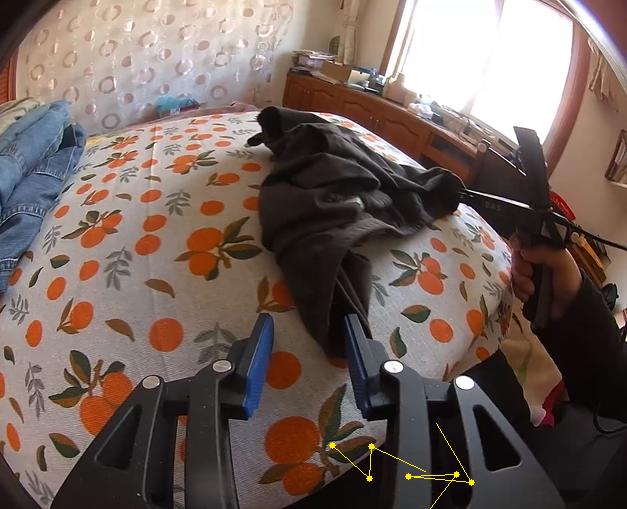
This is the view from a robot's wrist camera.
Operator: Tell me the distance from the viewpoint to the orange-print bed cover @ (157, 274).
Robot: 13.2 centimetres.
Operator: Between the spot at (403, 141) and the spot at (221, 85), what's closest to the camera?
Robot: The spot at (403, 141).
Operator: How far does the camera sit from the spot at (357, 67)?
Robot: 147.0 centimetres.
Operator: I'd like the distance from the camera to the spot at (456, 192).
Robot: 24.6 centimetres.
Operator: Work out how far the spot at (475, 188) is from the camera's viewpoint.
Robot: 66.5 centimetres.
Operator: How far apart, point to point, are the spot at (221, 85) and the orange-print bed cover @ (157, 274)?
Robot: 207.6 centimetres.
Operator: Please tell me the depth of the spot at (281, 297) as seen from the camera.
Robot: 14.2 centimetres.
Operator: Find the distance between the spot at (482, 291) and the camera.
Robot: 18.4 centimetres.
